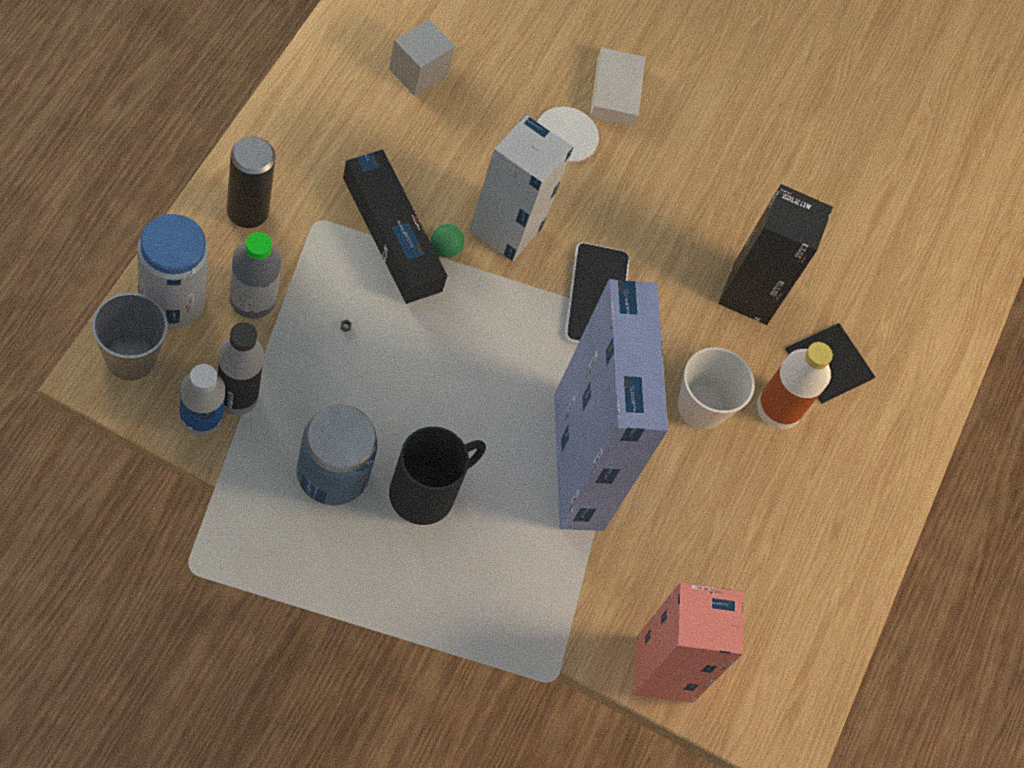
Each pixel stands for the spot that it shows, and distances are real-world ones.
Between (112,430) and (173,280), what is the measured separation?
19.4 centimetres

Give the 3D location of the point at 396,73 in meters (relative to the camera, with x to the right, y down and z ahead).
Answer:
(-0.153, -0.411, 2.328)

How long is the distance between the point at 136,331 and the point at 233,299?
121 mm

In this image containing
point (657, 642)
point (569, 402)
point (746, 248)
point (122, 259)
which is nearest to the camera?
point (657, 642)

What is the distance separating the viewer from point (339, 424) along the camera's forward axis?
1.979 meters

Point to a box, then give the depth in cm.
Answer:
(775, 254), 213.6 cm

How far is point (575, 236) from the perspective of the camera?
89.61 inches

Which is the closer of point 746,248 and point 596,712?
point 746,248

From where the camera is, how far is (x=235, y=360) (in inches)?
77.51

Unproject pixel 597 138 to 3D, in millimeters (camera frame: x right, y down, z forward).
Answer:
(114, -328, 2345)

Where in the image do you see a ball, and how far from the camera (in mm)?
(447, 240), 2191 mm

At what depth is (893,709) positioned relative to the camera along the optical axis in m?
2.908

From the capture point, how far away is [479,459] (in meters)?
2.065

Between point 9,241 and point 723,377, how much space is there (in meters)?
1.392

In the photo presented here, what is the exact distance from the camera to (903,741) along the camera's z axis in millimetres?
2887

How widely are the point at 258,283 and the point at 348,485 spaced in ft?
0.873

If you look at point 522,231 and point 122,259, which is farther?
point 122,259

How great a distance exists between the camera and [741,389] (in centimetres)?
216.3

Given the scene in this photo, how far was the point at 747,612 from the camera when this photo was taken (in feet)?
6.858
